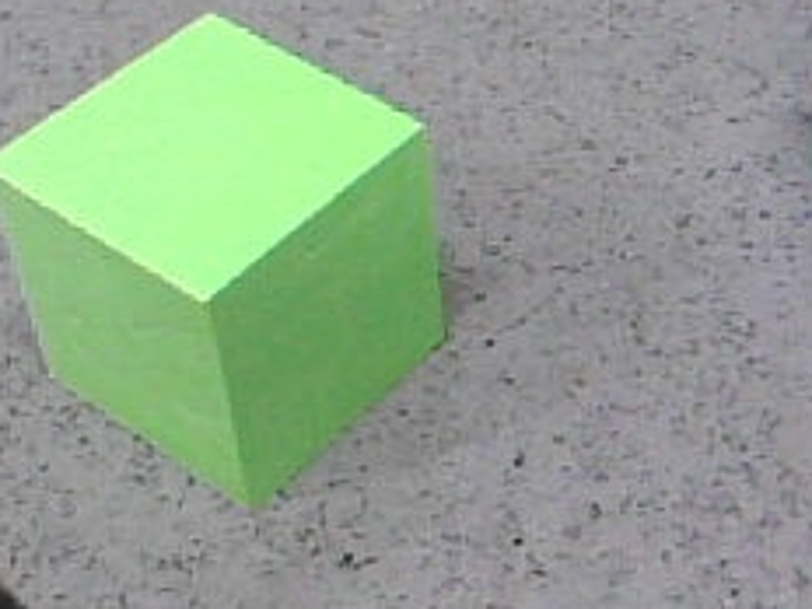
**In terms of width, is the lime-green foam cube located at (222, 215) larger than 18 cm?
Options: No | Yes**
No

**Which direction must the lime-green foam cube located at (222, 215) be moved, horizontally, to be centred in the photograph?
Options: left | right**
right

